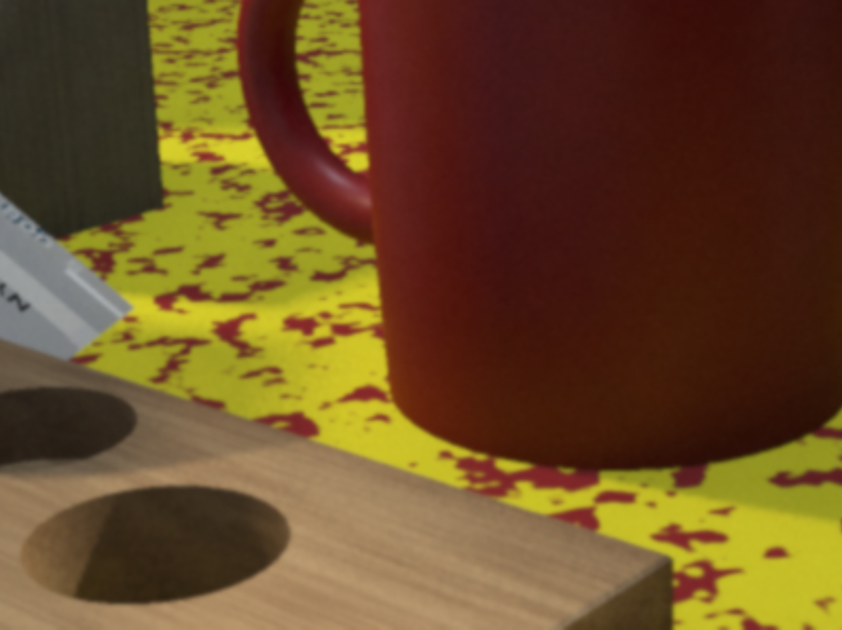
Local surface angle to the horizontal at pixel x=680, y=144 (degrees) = 89
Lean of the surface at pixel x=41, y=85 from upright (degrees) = 0
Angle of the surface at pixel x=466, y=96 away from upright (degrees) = 1
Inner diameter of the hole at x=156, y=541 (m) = 0.029
